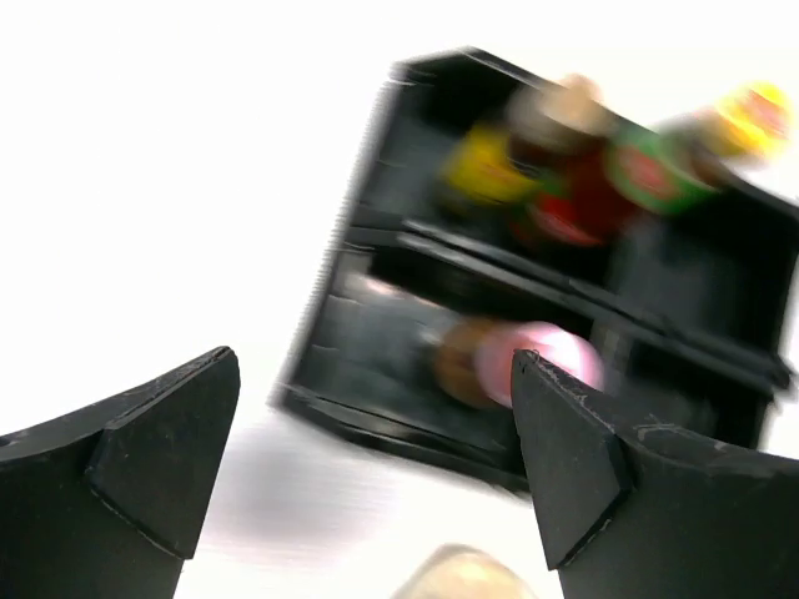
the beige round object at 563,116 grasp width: 4 cm
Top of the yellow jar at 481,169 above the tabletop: 10 cm
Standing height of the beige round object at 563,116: 15 cm
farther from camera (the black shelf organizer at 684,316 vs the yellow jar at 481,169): The black shelf organizer
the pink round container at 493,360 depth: 26 cm
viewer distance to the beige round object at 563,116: 21 cm
